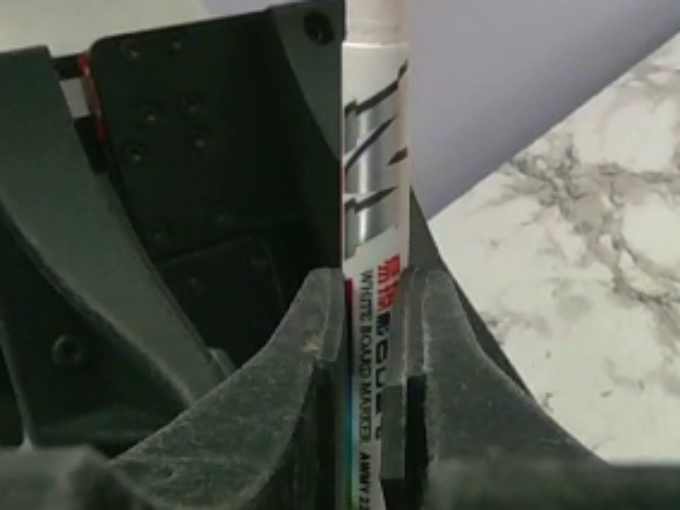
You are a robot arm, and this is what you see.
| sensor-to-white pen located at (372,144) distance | 138 millimetres |
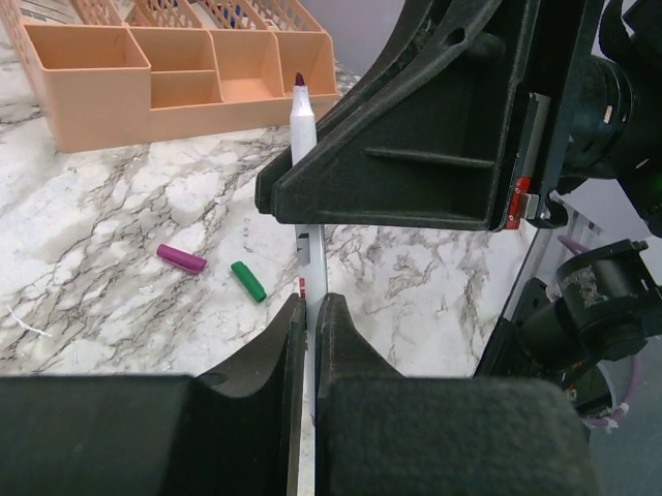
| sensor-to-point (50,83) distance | 323 millimetres |
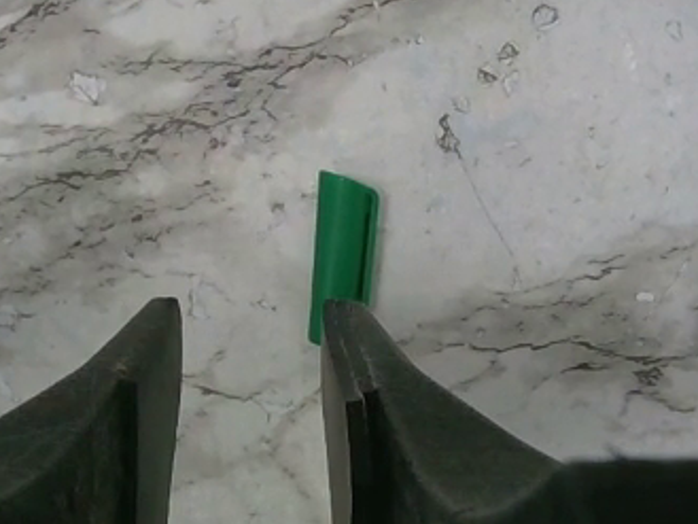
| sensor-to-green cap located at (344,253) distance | 200 millimetres |
